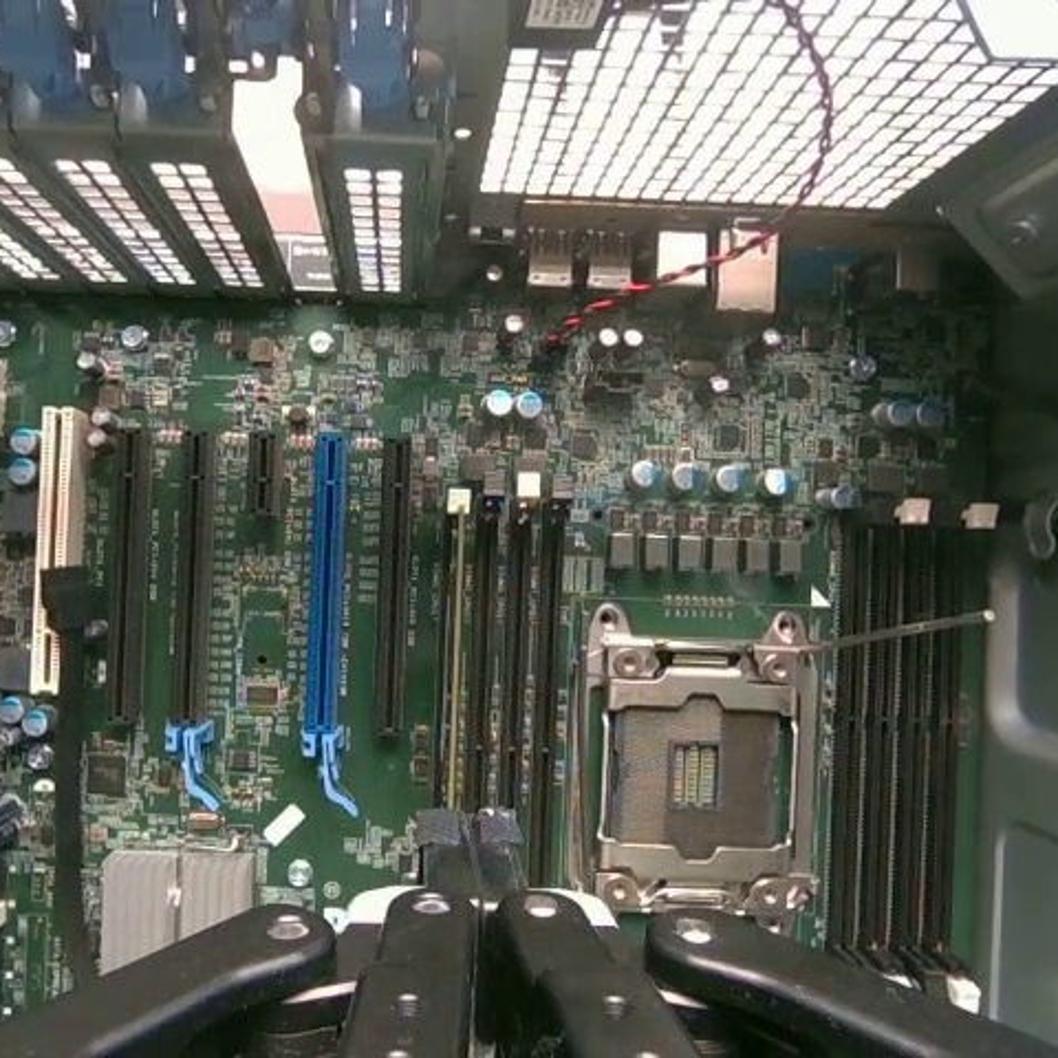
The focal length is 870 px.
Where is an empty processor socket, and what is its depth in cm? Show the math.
Location: (695, 772)
Opposite edges: (604, 763), (814, 768)
Apparent span = sqrt((814 - 604)**2 + (768 - 763)**2) = 210 px
True span ~ 6.6 cm
Distance = focal length * true span / apparent span = 870 * 6.6 / 210 = 27.3 cm
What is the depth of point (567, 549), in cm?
27.3
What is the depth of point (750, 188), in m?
0.229
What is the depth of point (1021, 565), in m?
0.264
